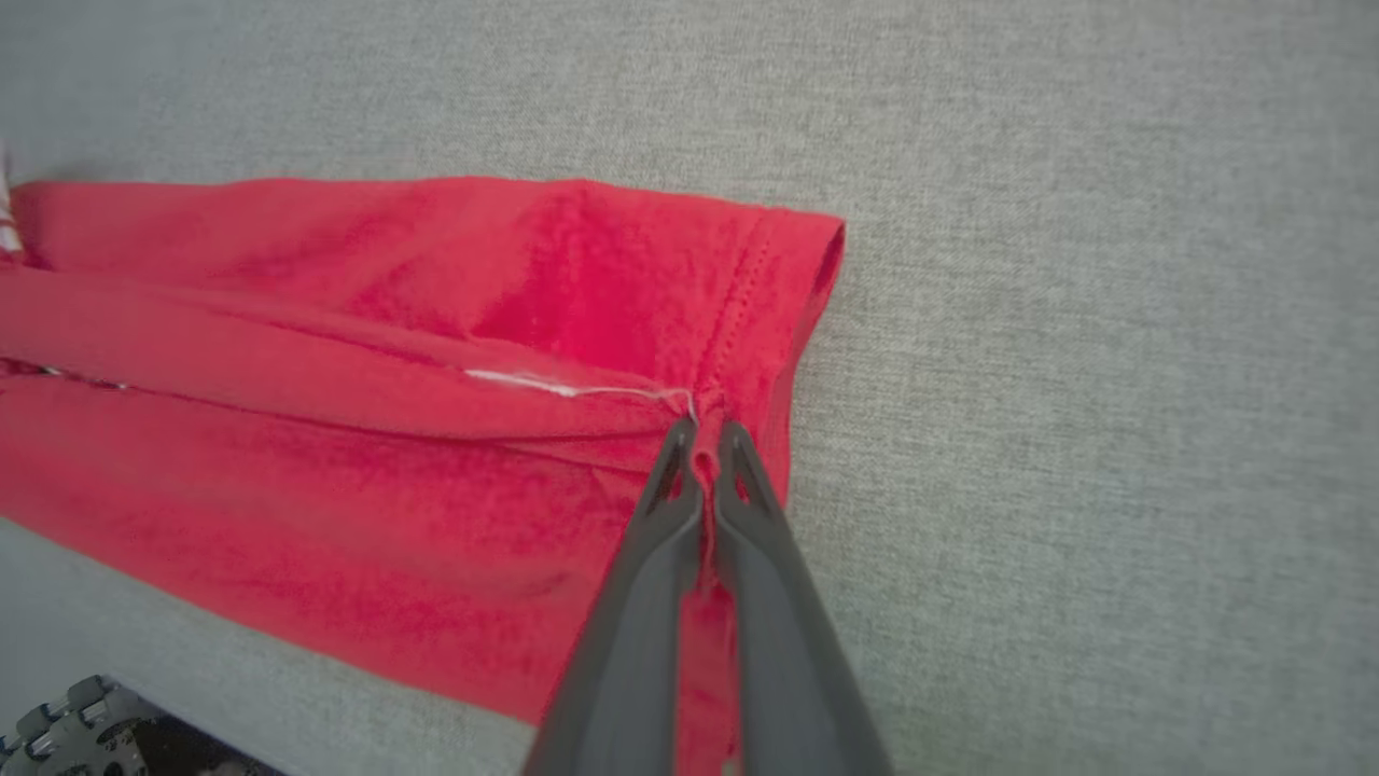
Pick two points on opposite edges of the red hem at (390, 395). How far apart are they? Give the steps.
Physical size ≈ 13.1 cm
Edges: (335, 657), (436, 179)
Apparent size = √((436 - 335)² + (657 - 179)²) = 489 px
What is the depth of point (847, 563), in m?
0.12
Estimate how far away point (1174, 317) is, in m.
0.11
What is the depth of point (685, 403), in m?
0.11
